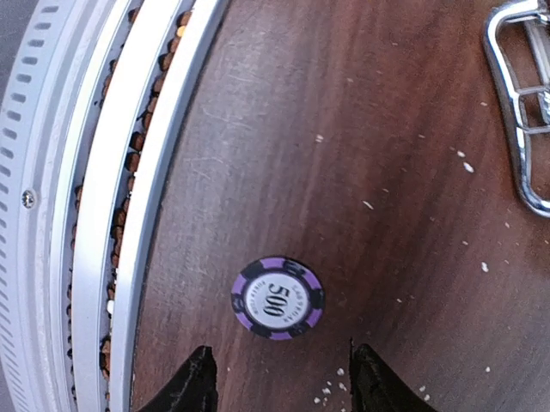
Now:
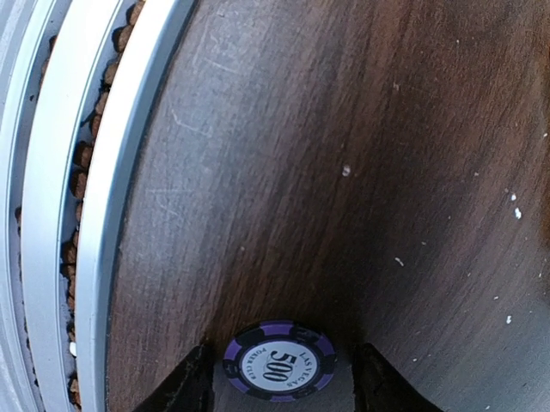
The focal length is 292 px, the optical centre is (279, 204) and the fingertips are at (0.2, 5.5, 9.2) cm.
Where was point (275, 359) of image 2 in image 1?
[272, 292]
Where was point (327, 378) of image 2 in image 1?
[317, 314]
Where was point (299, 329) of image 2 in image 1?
[290, 262]
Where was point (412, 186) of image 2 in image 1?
[369, 147]
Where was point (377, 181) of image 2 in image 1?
[342, 144]
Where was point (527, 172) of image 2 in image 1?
[470, 134]
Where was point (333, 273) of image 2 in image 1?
[318, 214]
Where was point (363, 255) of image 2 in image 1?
[337, 199]
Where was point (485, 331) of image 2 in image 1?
[463, 277]
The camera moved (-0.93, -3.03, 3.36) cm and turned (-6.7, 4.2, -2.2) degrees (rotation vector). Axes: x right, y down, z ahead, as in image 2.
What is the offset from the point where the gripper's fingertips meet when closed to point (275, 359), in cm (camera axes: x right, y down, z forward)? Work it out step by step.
Same point in image 1: (272, 292)
Lens distortion: too large to triangulate
Depth by eye ≈ 9.0 cm
Right of the camera ≈ -0.1 cm
Down from the camera ≈ 5.3 cm
Offset = (right, down, depth) - fingertips = (-0.1, 5.3, 9.0) - (0.2, 5.5, 9.2) = (-0.3, -0.2, -0.2) cm
Between the fingers? yes
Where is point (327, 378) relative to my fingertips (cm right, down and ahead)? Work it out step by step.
Same point in image 1: (317, 314)
Lens distortion: too large to triangulate
Depth by eye ≈ 9.3 cm
Right of the camera ≈ 1.8 cm
Down from the camera ≈ 6.4 cm
Offset = (right, down, depth) - fingertips = (1.8, 6.4, 9.3) - (0.2, 5.5, 9.2) = (1.6, 0.9, 0.1) cm
Between the fingers? yes
